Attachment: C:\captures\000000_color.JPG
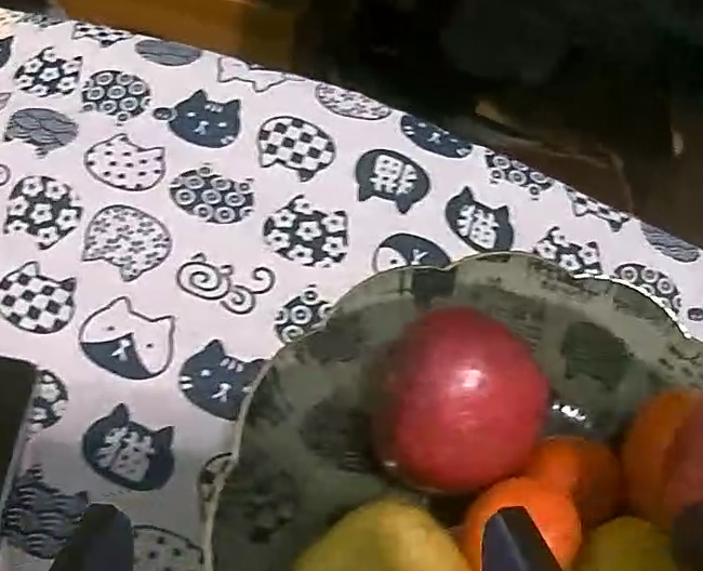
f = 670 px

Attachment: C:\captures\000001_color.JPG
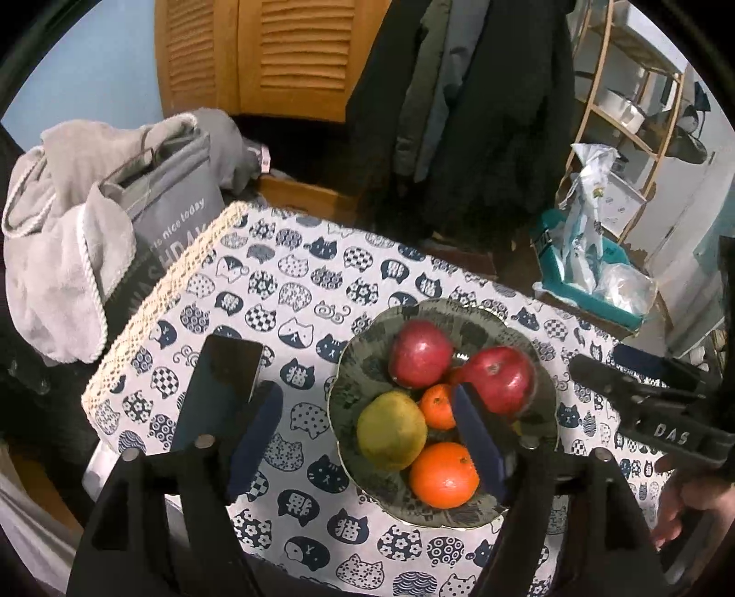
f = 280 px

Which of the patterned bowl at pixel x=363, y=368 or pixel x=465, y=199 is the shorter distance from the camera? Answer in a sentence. Comparing the patterned bowl at pixel x=363, y=368 and pixel x=465, y=199, the smaller distance from the camera belongs to the patterned bowl at pixel x=363, y=368.
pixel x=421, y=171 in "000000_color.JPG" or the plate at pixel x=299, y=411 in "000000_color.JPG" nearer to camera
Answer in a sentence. Looking at pixel x=421, y=171 in "000000_color.JPG" and the plate at pixel x=299, y=411 in "000000_color.JPG", the camera sits closer to the plate at pixel x=299, y=411 in "000000_color.JPG".
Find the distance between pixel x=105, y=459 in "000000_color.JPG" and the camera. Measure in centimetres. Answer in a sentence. The camera sees pixel x=105, y=459 in "000000_color.JPG" at a depth of 24.8 cm.
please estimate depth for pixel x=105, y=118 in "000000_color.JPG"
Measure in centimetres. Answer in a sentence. The scene depth at pixel x=105, y=118 in "000000_color.JPG" is 33.7 cm.
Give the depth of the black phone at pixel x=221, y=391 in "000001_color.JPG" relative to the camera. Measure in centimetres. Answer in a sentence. Looking through the camera, the black phone at pixel x=221, y=391 in "000001_color.JPG" is about 26.0 cm away.
